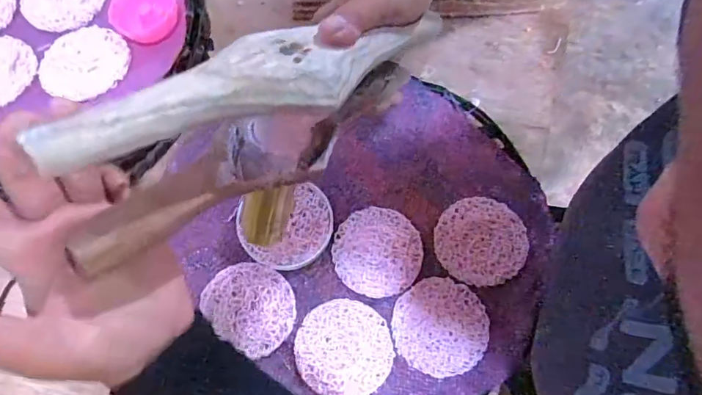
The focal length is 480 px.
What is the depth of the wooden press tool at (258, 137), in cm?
27.3
